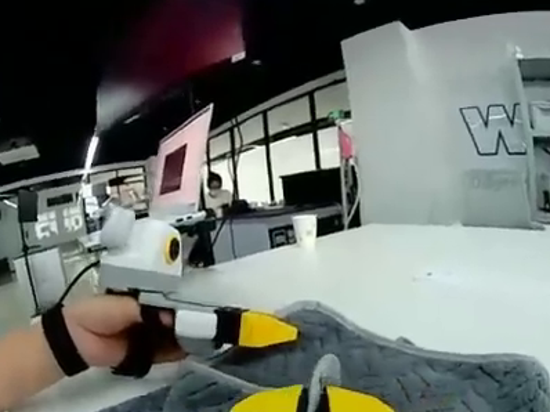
point <178, 223> depth estimate: 56.8 centimeters
closer to viewer point <173, 253> vs point <283, 169>: point <173, 253>
point <131, 383> camera distance: 20.8 centimeters
camera-to-point <333, 172> distance: 313.7 centimeters
